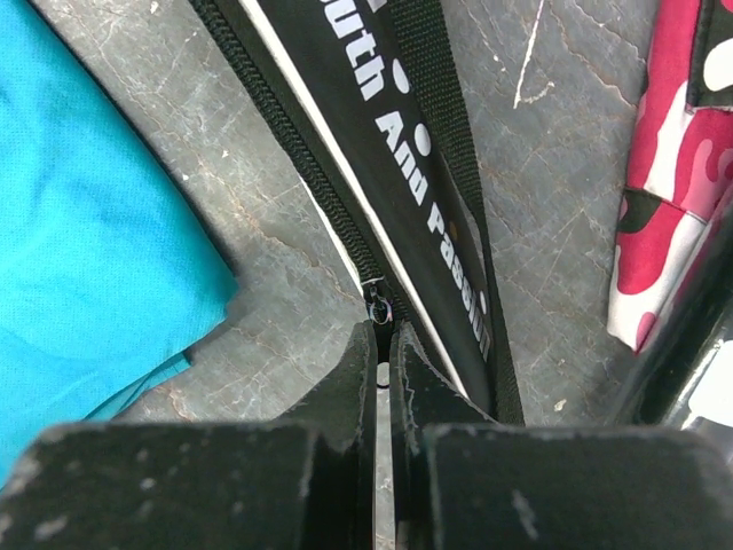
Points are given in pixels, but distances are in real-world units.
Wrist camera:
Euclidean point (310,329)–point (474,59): 17.6 centimeters
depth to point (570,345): 32.0 centimeters
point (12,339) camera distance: 26.1 centimeters
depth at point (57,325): 25.9 centimeters
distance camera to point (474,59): 25.7 centimeters
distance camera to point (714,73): 24.8 centimeters
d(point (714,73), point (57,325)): 36.4 centimeters
